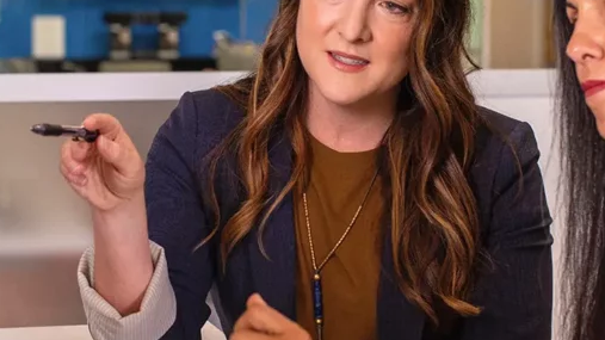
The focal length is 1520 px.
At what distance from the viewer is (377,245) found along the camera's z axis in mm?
2089

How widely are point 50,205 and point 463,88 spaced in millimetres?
1240

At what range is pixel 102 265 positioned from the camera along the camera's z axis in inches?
75.4

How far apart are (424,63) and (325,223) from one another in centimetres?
26

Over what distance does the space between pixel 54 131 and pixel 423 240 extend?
2.07ft

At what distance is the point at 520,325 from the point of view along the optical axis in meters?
2.02

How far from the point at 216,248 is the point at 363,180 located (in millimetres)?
226

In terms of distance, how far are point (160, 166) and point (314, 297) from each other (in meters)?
0.28

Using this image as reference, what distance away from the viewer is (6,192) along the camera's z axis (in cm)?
307

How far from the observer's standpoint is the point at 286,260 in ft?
6.78

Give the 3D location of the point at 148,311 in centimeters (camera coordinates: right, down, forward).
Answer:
(-19, 18, 189)

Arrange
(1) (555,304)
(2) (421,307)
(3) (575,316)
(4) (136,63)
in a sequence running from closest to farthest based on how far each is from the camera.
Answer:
(3) (575,316)
(2) (421,307)
(1) (555,304)
(4) (136,63)

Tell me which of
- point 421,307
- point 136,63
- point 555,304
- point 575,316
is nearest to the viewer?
point 575,316

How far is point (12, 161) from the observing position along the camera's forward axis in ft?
10.1

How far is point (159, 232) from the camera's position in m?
2.06

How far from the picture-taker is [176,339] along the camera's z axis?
1967mm

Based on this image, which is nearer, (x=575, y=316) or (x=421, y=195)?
(x=575, y=316)

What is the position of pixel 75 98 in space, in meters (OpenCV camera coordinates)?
(-0.47, -0.15, 3.12)

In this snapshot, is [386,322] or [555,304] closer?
[386,322]

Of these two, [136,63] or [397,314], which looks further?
[136,63]

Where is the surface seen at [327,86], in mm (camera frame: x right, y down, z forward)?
(33, -110, 1999)

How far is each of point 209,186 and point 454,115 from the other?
35cm

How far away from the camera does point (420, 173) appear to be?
206 cm
